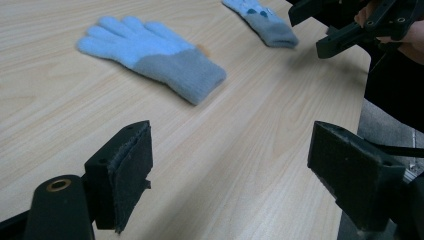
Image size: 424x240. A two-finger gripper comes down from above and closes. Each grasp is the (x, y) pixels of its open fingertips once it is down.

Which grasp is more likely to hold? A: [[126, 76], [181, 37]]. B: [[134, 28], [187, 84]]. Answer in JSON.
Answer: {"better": "A", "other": "too_narrow"}

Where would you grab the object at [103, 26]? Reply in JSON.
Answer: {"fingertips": [[165, 101], [210, 57]]}

